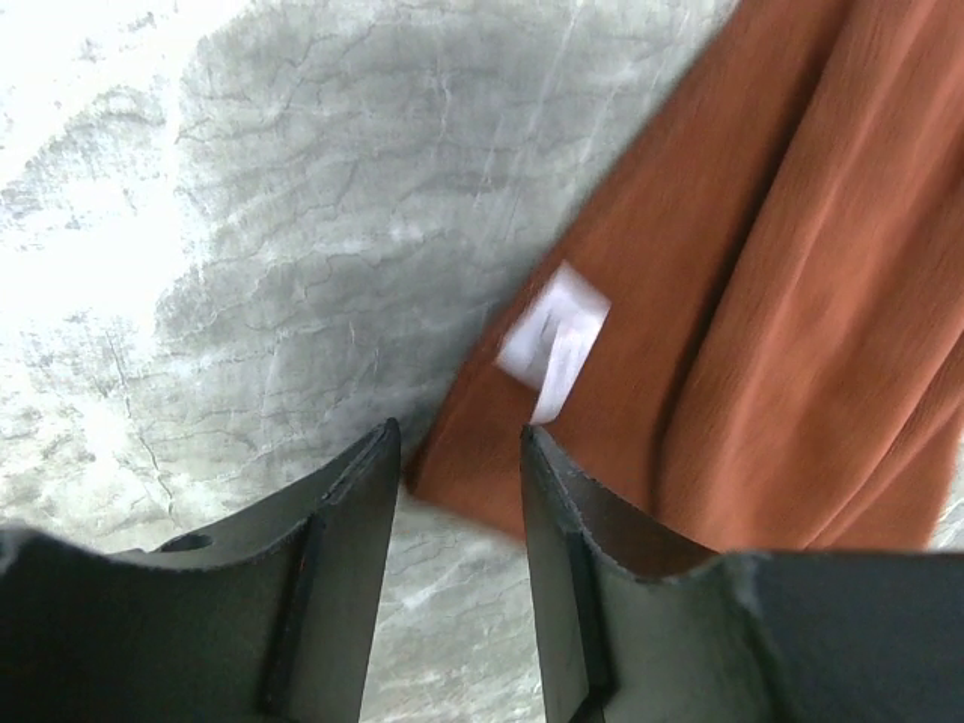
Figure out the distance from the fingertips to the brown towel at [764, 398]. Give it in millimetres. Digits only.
91

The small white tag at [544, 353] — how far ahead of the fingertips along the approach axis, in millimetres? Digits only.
15

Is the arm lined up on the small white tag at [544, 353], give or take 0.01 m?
No.

